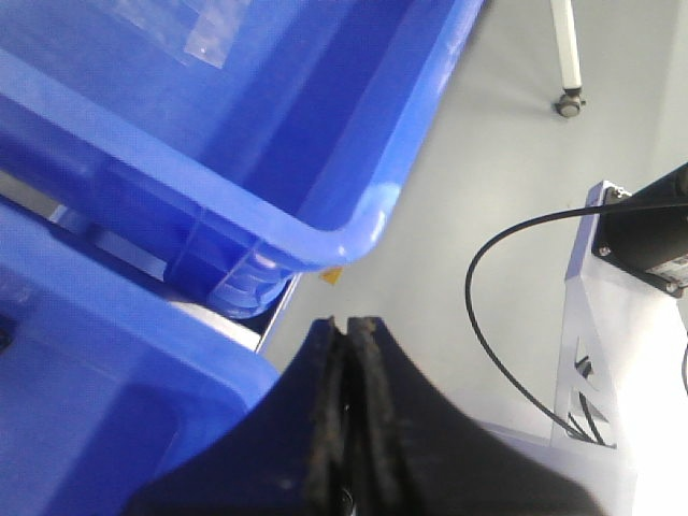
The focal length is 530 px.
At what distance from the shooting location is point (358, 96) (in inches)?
17.47

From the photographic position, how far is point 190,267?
0.981 ft

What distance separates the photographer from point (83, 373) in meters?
0.30

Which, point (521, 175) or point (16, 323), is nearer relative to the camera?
point (16, 323)

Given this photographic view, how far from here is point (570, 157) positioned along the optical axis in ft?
5.30

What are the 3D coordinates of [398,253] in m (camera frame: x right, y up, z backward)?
(0.136, -0.048, -1.335)

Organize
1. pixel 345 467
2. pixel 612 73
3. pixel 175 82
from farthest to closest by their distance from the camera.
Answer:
pixel 612 73
pixel 175 82
pixel 345 467

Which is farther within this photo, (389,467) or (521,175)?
(521,175)

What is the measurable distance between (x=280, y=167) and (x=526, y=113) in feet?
4.64

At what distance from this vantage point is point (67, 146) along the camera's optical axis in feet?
0.66

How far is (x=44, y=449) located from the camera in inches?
11.24

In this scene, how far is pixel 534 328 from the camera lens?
4.493ft

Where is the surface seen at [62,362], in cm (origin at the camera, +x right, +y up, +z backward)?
(-15.9, -7.3, -30.1)

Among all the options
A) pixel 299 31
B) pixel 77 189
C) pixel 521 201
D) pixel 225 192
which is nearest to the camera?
pixel 225 192

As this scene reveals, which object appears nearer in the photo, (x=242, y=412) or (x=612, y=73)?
(x=242, y=412)

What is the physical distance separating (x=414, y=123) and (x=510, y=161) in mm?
1383

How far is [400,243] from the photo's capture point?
134.7 cm

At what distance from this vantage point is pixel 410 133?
0.810 ft

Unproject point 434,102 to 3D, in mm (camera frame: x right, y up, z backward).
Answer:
(44, 64, -258)

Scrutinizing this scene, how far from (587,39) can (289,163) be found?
1797mm

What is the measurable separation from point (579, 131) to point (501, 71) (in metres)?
0.31

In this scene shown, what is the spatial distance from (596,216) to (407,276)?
32.82 inches

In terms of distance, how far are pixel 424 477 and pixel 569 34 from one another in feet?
5.20
